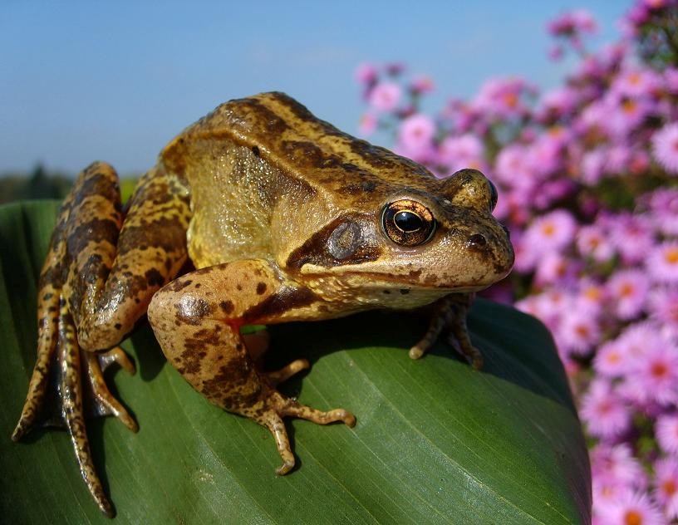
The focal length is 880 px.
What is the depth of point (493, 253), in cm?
11.7
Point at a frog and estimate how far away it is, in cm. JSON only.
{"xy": [253, 262], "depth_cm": 13.1}
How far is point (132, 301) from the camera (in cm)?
13.1
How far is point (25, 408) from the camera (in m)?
0.12
